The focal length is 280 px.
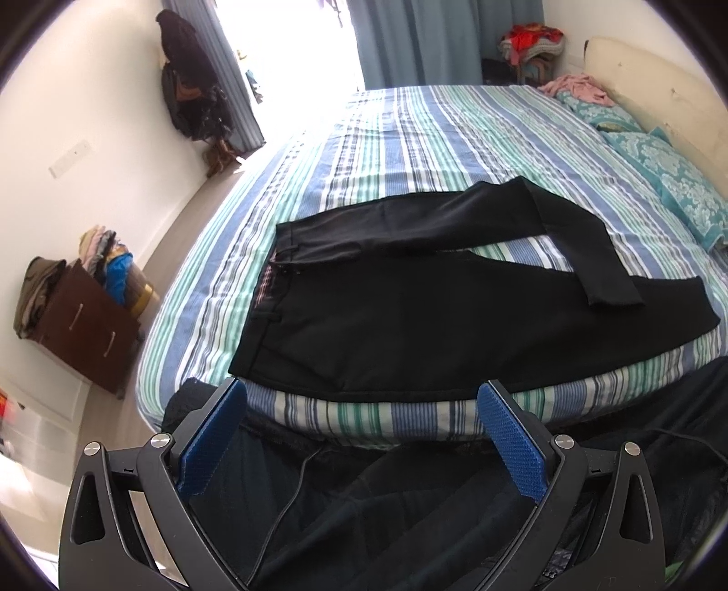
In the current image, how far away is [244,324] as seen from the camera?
0.412m

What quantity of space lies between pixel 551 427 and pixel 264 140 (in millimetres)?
2931

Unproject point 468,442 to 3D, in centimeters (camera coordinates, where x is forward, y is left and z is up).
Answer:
(30.3, -13.6, -17.7)

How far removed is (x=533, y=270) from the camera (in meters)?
0.371

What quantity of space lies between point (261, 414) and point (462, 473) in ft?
0.851

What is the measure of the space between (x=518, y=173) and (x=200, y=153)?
2610 mm

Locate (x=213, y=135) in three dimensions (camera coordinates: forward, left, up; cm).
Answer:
(186.0, 126.1, 142.9)

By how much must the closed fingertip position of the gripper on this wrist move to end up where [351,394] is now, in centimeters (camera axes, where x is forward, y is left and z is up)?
(18.3, 0.9, -7.3)

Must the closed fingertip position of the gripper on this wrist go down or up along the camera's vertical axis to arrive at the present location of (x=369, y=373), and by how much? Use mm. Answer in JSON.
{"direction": "down", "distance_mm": 50}

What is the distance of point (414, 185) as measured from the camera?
1.940 ft

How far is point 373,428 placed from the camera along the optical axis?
309mm

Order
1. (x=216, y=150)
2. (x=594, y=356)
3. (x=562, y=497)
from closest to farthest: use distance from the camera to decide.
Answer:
(x=562, y=497) < (x=594, y=356) < (x=216, y=150)

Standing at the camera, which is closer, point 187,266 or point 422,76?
point 187,266

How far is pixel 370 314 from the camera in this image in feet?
1.224

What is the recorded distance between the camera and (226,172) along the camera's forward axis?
215.9 centimetres

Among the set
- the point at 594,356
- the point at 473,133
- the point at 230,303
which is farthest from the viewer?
the point at 473,133

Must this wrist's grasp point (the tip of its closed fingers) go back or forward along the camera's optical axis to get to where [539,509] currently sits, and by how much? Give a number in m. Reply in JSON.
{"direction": "back", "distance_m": 0.089}

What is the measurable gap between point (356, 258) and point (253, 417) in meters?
0.274

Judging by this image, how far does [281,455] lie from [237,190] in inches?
30.73

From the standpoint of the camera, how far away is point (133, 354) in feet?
3.511

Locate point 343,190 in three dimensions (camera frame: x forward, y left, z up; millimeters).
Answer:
(631, 40, 265)

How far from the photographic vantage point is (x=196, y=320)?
46.4cm

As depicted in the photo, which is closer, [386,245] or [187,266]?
[386,245]

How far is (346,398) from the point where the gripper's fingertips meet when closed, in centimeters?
19.9

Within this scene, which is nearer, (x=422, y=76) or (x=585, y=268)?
(x=585, y=268)

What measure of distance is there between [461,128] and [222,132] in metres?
2.044

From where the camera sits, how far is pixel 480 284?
0.370 meters
